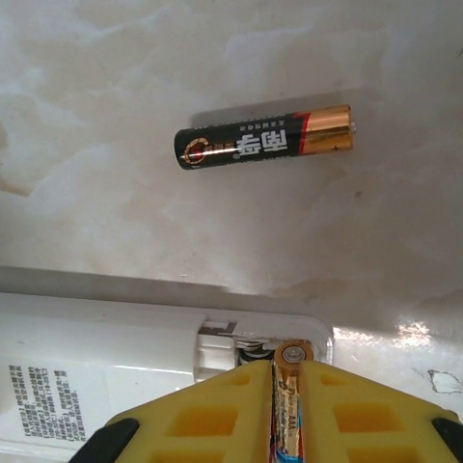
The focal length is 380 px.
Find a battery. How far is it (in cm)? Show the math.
Location: (320, 130)
Opposite edges: (176, 151), (354, 126)
Span in the image = √((354 − 176)² + (151 − 126)²) = 180 px
Actual span ≈ 4.3 cm
Depth = focal length × actual span ÷ span in the image = 380 × 4.3 ÷ 180 = 9.1 cm
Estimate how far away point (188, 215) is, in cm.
10.7
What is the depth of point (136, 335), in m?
0.10
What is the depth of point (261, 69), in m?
0.09
